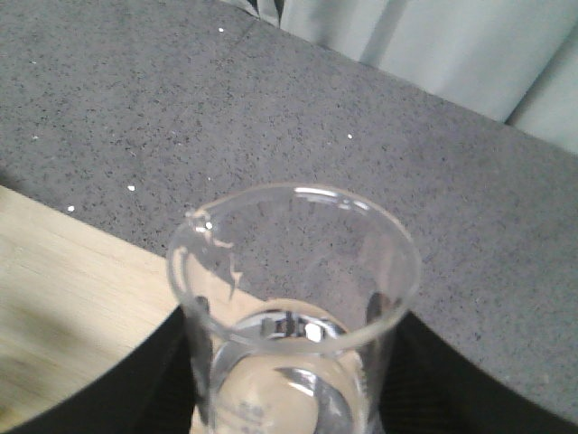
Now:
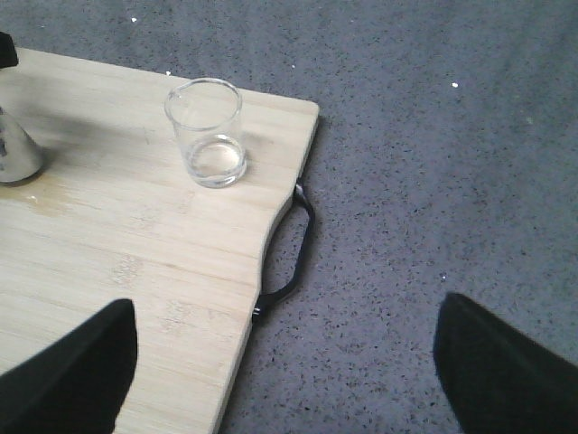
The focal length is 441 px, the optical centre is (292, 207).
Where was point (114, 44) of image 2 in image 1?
[117, 183]
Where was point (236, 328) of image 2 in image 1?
out of view
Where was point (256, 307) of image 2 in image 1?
out of view
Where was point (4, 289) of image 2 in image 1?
out of view
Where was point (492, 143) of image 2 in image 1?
hidden
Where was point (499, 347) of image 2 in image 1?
on the gripper
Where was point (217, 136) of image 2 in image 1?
out of view
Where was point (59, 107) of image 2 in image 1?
[41, 297]
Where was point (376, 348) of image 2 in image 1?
out of view
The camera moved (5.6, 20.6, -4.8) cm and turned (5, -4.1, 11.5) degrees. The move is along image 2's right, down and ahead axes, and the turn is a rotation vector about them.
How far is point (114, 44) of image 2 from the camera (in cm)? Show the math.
Same point in image 1: (117, 183)
Lens distortion: small
Without the rotation = (117, 183) rotated by (-5, 4.1, -11.5) degrees = (155, 253)
Shift in y = 253 − 44 = 209 px
Pixels from centre = 253 − 207 = 46 px
Depth = (focal length × move down − pixels from centre × move ahead) / shift = (441 × 20.6 − 46 × (-4.8)) / 209 = (9084.6 − (-220.8)) / 209 = 9305.4 / 209 = 44.5 cm
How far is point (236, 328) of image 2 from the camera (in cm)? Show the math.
Same point in image 1: out of view, so can't triangulate
Depth by eye ≈ 25.5 cm
